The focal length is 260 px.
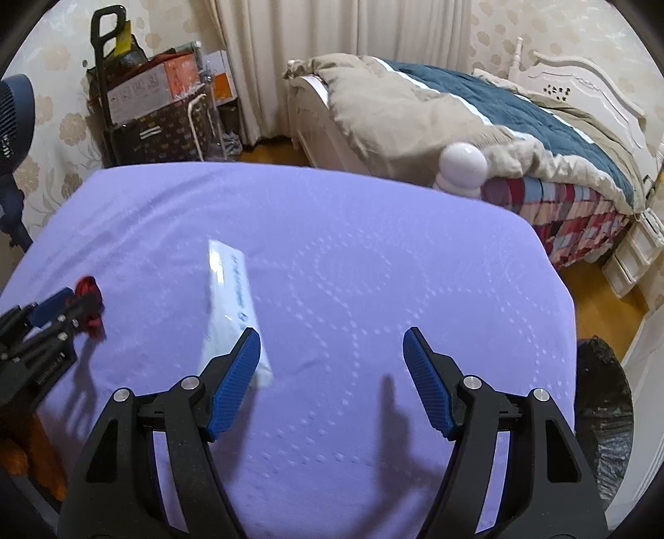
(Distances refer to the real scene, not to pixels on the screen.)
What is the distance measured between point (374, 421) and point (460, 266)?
12.9 centimetres

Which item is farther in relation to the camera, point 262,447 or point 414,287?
point 414,287

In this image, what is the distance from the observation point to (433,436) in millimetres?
106

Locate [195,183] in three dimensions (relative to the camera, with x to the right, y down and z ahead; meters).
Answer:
(-0.166, -0.102, 0.269)

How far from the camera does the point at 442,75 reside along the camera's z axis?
733 mm

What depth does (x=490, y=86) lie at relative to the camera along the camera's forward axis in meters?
0.95

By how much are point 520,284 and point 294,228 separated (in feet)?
0.64

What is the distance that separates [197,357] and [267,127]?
1.88m

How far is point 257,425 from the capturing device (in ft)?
0.38

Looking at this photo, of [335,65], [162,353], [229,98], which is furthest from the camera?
[229,98]

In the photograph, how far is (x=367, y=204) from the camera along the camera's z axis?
231 mm

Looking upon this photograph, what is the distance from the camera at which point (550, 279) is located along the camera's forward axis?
6.70 inches

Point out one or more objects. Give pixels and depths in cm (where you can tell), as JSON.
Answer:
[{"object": "bed", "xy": [477, 116], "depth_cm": 36.0}, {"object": "black bin bag", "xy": [601, 393]}, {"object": "long white wrapper", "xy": [233, 299]}, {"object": "ribbon", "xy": [89, 290]}]

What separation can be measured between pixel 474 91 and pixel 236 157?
4.900 ft

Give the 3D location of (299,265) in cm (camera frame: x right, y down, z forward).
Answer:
(-2.4, -0.1, 18.6)

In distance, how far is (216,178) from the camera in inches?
10.79

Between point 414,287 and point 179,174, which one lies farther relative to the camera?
point 179,174

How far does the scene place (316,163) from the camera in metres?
1.13
